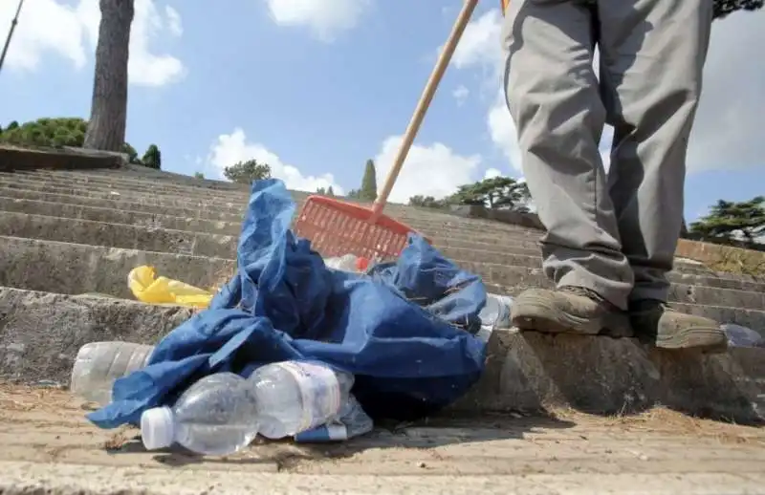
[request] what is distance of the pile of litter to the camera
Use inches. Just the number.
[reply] 33.0
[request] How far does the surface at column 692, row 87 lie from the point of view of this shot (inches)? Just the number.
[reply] 39.9
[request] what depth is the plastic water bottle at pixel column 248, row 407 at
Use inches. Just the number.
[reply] 30.6
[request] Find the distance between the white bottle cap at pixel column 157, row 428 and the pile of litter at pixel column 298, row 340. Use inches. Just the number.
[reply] 6.5
